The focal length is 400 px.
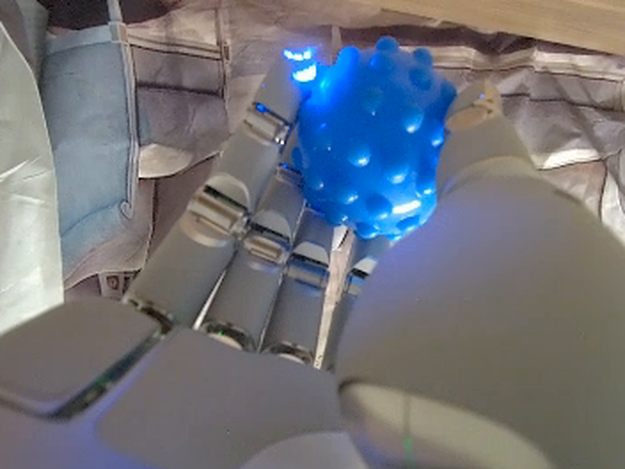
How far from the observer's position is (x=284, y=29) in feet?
2.14

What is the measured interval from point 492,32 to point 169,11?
1.789ft

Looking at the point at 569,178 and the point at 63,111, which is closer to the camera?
the point at 63,111

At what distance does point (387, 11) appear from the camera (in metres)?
0.68

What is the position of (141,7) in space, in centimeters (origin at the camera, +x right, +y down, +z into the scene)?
(-27.2, -33.2, 66.5)

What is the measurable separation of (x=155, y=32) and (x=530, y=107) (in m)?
0.66

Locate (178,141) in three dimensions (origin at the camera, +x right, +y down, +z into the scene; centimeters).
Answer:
(-22.9, -14.6, 70.0)

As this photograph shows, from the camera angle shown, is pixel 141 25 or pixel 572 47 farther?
pixel 572 47

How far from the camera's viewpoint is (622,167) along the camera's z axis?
0.75 m

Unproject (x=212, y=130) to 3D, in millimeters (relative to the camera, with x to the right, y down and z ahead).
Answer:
(-165, -156, 673)

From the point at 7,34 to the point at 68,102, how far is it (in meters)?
0.10

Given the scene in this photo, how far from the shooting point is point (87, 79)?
2.106 feet

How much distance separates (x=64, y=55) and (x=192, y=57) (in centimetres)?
18.7

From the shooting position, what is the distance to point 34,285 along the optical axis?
649 millimetres

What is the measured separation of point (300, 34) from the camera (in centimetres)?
65.6

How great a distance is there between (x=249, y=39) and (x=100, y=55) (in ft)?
0.77

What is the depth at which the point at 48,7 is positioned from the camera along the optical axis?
25.41 inches

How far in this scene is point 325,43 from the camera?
2.177 feet

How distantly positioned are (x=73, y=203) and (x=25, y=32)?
8.99 inches

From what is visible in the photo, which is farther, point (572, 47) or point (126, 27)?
point (572, 47)

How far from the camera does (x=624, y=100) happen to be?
2.472 feet
